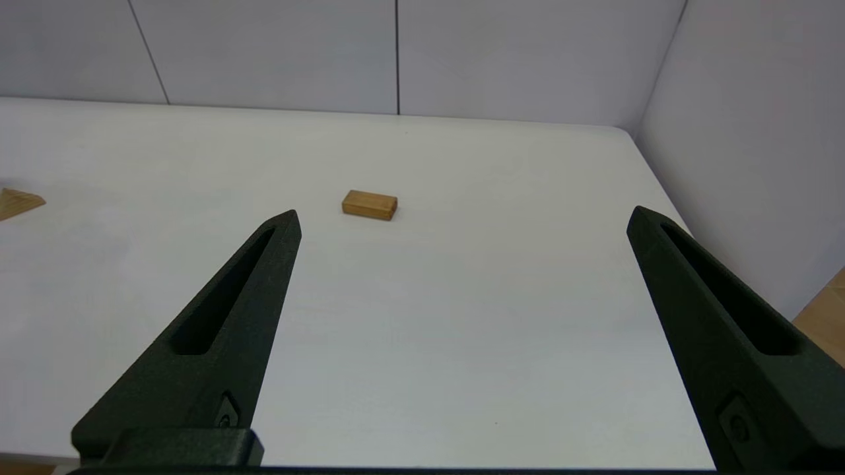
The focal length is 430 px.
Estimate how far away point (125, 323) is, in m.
0.37
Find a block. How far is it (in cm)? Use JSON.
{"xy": [371, 205], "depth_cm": 48.0}
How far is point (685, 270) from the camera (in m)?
0.09
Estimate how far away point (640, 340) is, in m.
0.36
